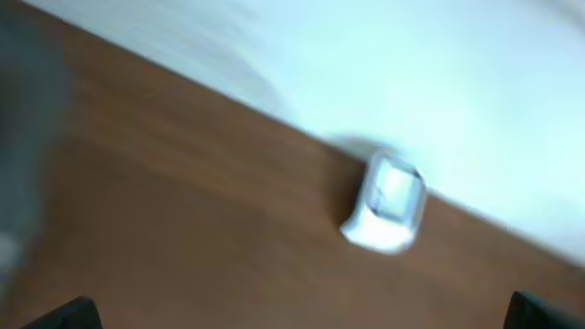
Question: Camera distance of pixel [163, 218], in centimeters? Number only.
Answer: 53.2

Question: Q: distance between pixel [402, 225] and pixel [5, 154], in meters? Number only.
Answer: 0.513

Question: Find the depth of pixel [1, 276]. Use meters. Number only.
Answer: 0.445

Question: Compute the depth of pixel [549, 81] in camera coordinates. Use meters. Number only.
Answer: 0.454

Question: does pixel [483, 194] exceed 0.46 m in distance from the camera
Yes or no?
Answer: yes

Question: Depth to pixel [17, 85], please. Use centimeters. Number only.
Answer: 52.4

